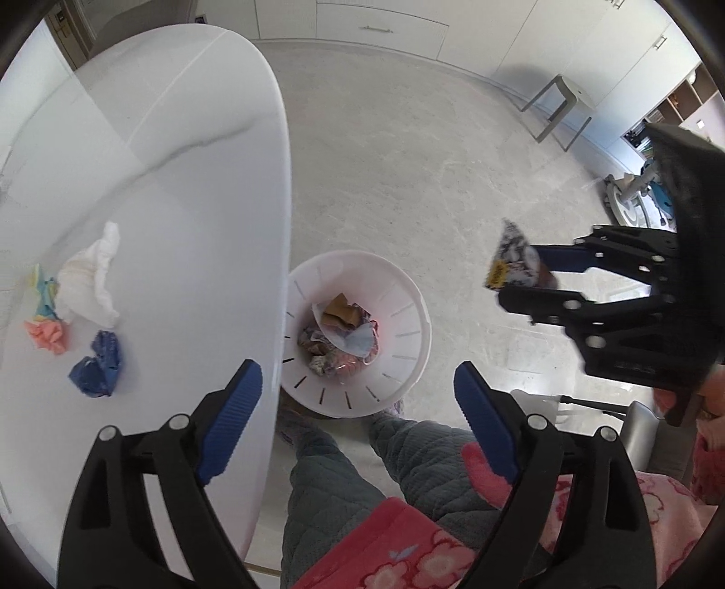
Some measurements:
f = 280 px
### Which is nearer to us in this shot, pixel [563, 294] or pixel [358, 343]?
Pixel [563, 294].

### distance camera pixel [482, 199]
(Unit: centimetres)
108.7 cm.

### How far would I have to move to get from pixel [142, 176] to pixel [358, 343] in a straight line? (Unit: centimetres)
45.1 cm.

